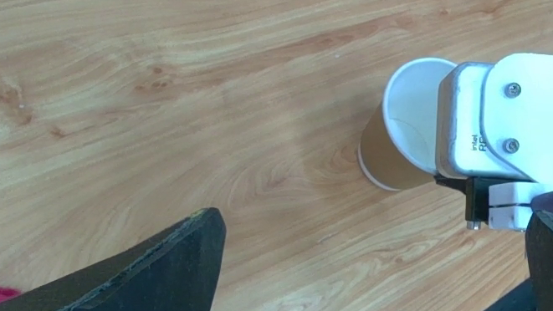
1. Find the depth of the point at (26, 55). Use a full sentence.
The range from the camera to the point at (26, 55) is 38.9 centimetres.
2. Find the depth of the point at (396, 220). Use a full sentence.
The range from the camera to the point at (396, 220) is 44.1 centimetres.
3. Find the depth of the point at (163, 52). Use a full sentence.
The range from the camera to the point at (163, 52) is 41.7 centimetres.
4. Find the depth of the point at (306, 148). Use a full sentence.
The range from the camera to the point at (306, 148) is 43.2 centimetres.
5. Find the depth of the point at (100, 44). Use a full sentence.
The range from the camera to the point at (100, 44) is 40.5 centimetres.
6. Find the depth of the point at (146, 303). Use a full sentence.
The range from the camera to the point at (146, 303) is 10.6 centimetres.
